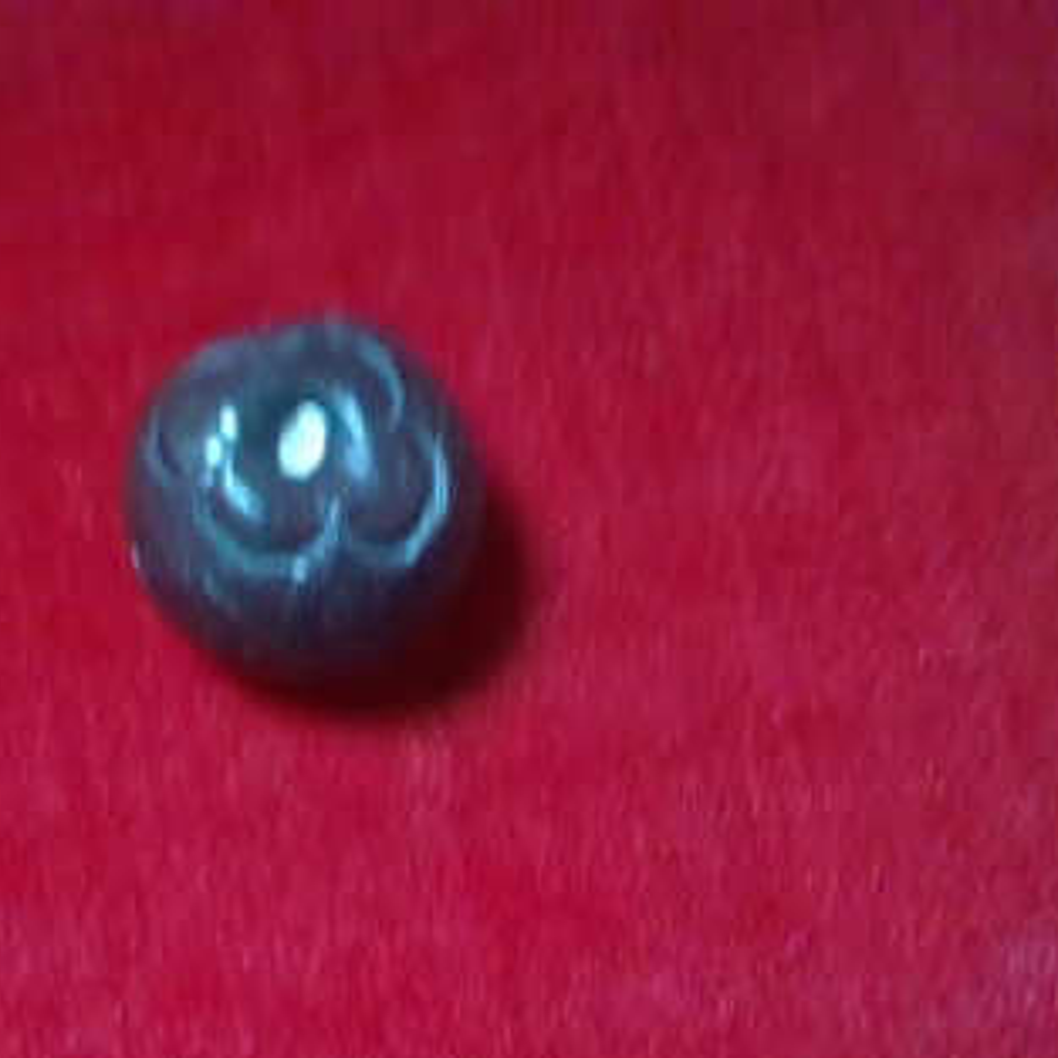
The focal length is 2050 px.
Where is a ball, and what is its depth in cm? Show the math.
Location: (305, 501)
Opposite edges: (182, 363), (423, 633)
Apparent size = √((423 − 182)² + (633 − 363)²) = 362 px
Physical size ≈ 5.7 cm
Depth = focal length × physical size / apparent size = 2050 × 5.7 / 362 = 32.3 cm
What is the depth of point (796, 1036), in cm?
35.2
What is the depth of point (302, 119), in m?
0.39
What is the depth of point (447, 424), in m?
0.33
